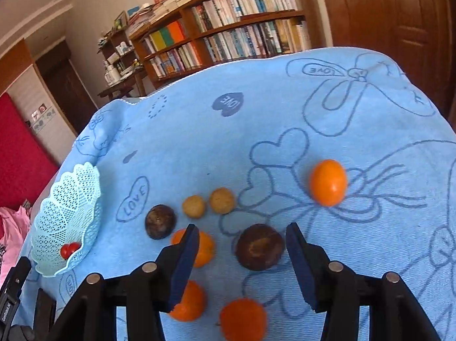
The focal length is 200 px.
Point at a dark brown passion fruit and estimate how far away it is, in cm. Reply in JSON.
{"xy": [260, 247], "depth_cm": 15.4}
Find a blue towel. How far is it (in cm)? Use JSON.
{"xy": [343, 117], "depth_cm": 23.8}
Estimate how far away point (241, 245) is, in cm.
16.1
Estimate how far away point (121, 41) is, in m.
1.689
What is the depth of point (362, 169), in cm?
18.8
